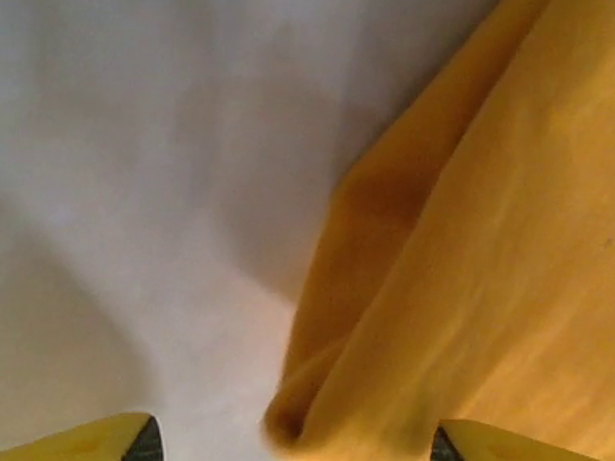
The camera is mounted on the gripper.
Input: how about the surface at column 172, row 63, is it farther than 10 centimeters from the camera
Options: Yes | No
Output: No
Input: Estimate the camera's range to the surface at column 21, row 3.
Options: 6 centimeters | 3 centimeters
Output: 6 centimeters
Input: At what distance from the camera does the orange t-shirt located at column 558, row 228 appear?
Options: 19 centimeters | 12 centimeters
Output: 12 centimeters
